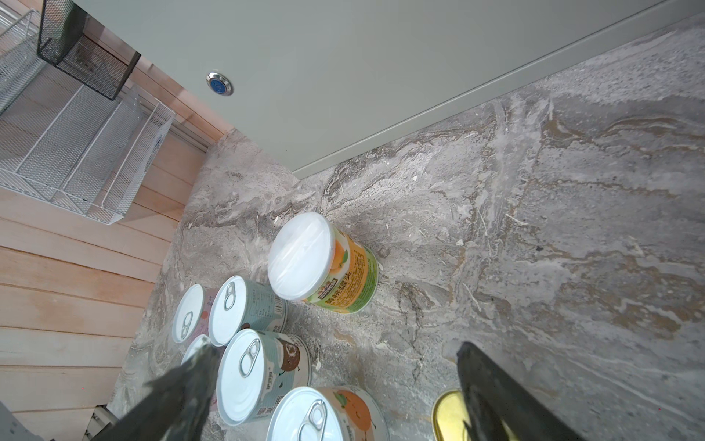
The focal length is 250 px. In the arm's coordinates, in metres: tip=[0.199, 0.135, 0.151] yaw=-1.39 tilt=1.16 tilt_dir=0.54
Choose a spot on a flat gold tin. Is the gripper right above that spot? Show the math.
Flat gold tin: at (448, 412)
Going straight down, the gripper lands at: (449, 367)
Error right in the picture ≈ 0.009 m
Error up in the picture ≈ -0.023 m
Picture right, in the arm's axes = (cos(yaw), sin(yaw)) = (cos(-1.39), sin(-1.39)) = (0.180, -0.984)
Picture up, in the arm's axes = (-sin(yaw), cos(yaw)) = (0.984, 0.180)
Move = error right × picture right + error up × picture up = 0.009 × (0.180, -0.984) + (-0.023) × (0.984, 0.180) = (-0.021, -0.013) m
Target = tip + move = (0.199, 0.135) + (-0.021, -0.013) = (0.178, 0.122) m
Distance to move = √((-0.021)² + (-0.013)²) = 0.025 m
Lined up (within 0.02 m)? 0.025 ≥ 0.02, so no
